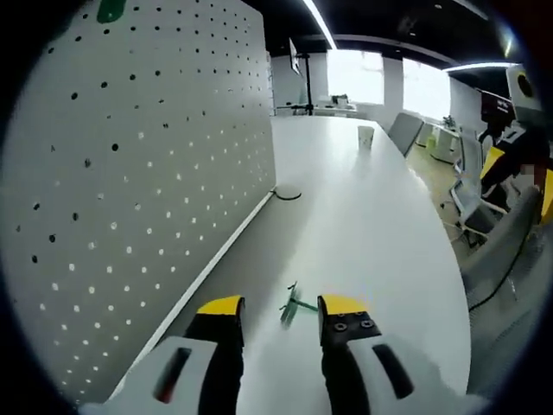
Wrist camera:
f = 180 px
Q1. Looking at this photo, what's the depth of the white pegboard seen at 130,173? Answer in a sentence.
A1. The estimated depth of the white pegboard seen at 130,173 from the camera is 10 cm.

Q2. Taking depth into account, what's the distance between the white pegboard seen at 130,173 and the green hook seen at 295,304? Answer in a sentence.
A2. In the real scene, the white pegboard seen at 130,173 and the green hook seen at 295,304 are separated by 19 cm, point to point.

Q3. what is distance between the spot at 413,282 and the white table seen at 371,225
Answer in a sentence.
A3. Measured point to point, the spot at 413,282 and the white table seen at 371,225 are 12 cm apart.

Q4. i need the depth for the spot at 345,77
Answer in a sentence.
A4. From the viewpoint of this photo, the spot at 345,77 is 408 cm away.

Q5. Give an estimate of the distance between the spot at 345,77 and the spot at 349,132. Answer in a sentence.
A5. Measured in 3D, the distance from the spot at 345,77 to the spot at 349,132 is 500 cm.

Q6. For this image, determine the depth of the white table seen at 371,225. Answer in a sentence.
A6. Relative to the camera, the white table seen at 371,225 sits at a depth of 27 cm.

